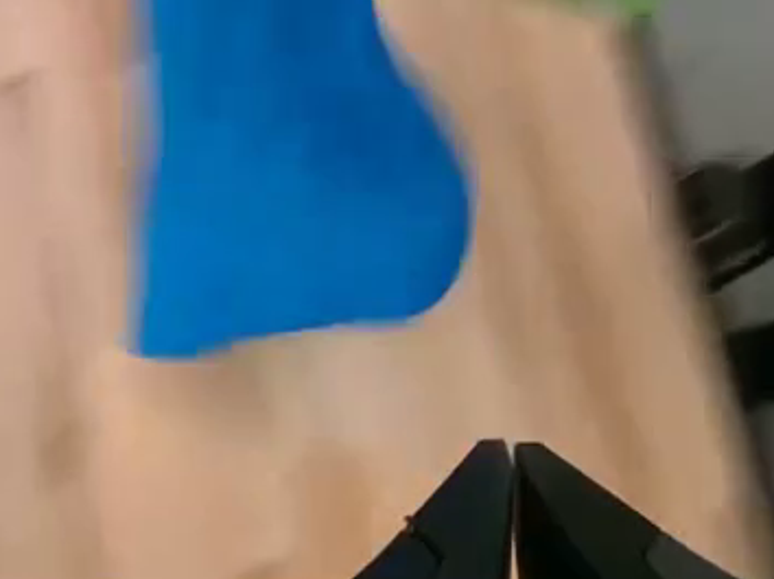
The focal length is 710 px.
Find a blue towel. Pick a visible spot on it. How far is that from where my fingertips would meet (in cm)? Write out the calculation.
Where the fingertips would meet: pixel (513, 471), depth: about 11.0 cm
Blue towel: pixel (307, 219), depth: about 40.3 cm
Ahead = object depth - fingertip depth = 40.3 - 11.0 = 29.3 cm
Right of the fingertips: about -9.0 cm
Down from the fingertips: about -9.2 cm
Total distance = sqrt(ahead^2 + right^2 + down^2) = sqrt(29.3^2 + (-9.0)^2 + (-9.2)^2) = 32.0 cm
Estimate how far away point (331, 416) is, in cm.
39.1
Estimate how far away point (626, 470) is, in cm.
43.2
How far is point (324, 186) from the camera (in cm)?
40.9
